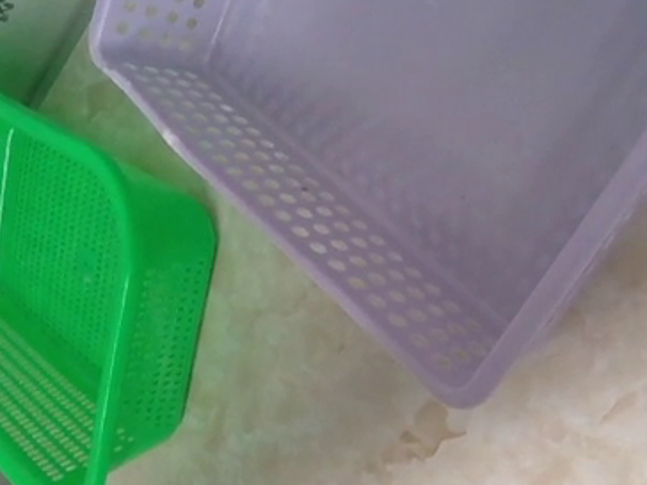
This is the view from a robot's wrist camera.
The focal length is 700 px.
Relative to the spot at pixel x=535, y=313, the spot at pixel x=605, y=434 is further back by 6.4 cm.
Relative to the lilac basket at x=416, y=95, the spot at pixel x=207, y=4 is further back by 8.9 cm.
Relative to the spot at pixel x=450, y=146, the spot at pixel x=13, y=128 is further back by 30.6 cm.
